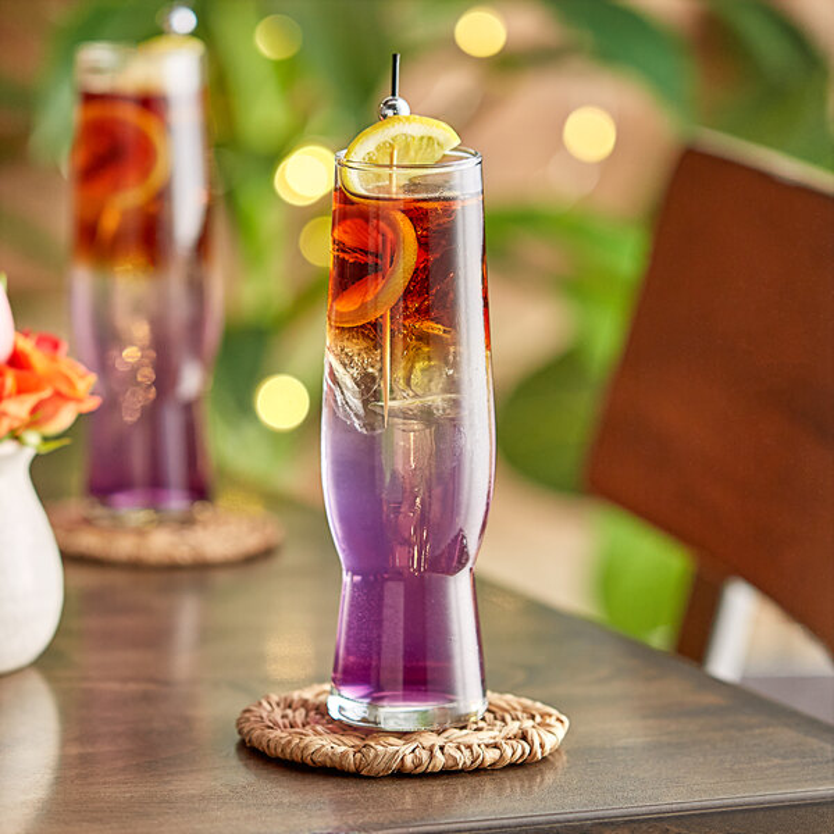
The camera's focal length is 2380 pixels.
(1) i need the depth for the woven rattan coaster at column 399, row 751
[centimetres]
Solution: 85.2 cm
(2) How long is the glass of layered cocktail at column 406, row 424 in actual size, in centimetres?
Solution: 22.7 cm
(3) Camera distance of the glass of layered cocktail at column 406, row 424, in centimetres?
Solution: 87.6 cm
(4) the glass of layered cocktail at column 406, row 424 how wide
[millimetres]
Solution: 62 mm
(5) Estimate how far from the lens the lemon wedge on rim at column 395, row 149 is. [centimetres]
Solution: 86.5 cm
